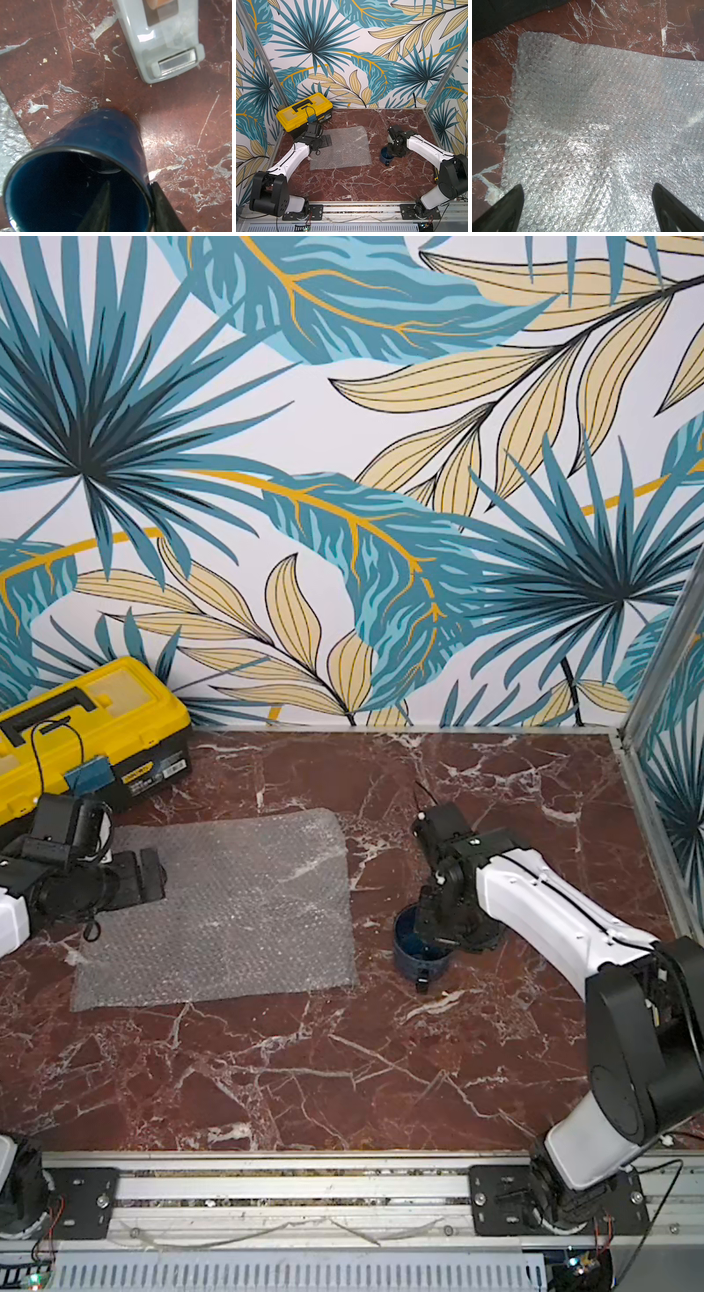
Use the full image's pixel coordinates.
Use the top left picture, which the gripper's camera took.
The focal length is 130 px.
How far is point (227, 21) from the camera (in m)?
0.121
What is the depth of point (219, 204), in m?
0.181
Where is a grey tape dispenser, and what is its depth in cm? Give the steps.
Location: (166, 40)
Opposite edges: (127, 42), (198, 33)
Size in pixels = sqrt((198 - 127)**2 + (42 - 33)**2) = 72 px
Actual size ~ 5.5 cm
Depth = focal length * actual size / size in pixels = 130 * 5.5 / 72 = 9.9 cm
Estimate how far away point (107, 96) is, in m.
0.144
